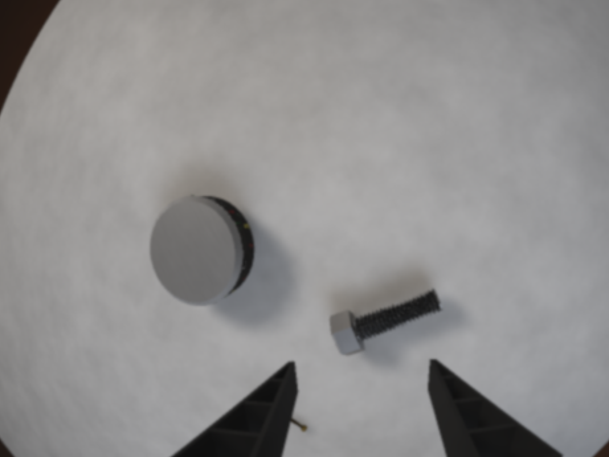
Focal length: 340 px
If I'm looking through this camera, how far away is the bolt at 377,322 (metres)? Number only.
0.234
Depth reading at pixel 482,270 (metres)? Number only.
0.237
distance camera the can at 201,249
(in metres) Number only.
0.243
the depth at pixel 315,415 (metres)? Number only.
0.273
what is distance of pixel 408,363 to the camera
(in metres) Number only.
0.253
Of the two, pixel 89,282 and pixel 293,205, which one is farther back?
pixel 89,282
